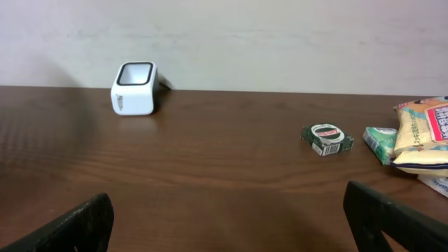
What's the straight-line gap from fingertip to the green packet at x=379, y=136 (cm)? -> About 38.8 cm from the green packet at x=379, y=136.
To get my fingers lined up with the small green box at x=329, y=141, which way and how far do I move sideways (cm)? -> 17.7 cm right, more or less.
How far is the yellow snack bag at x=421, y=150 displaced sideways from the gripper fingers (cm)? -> Close to 26.6 cm right.
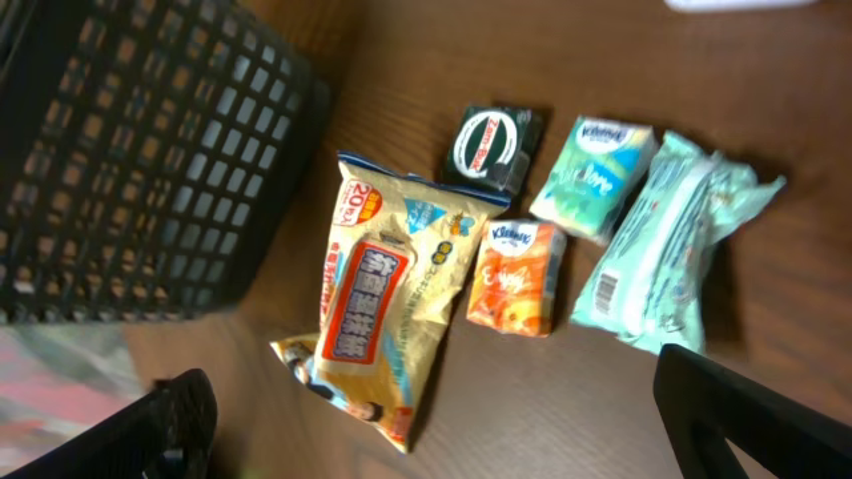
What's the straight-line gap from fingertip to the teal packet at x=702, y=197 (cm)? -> About 19.7 cm from the teal packet at x=702, y=197.
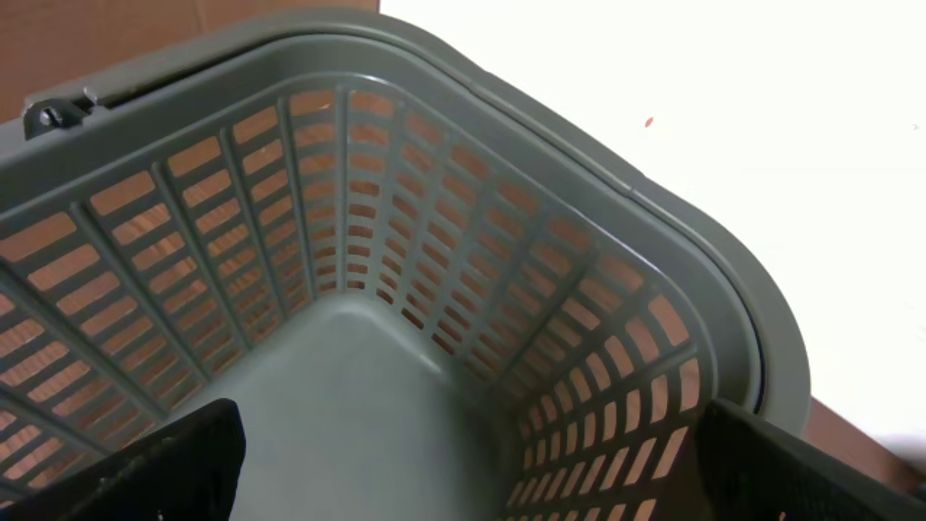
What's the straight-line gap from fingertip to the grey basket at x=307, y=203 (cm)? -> About 23.9 cm from the grey basket.
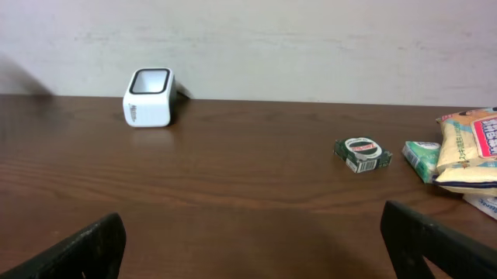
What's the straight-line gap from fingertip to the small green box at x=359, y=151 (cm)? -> About 34.0 cm from the small green box at x=359, y=151.
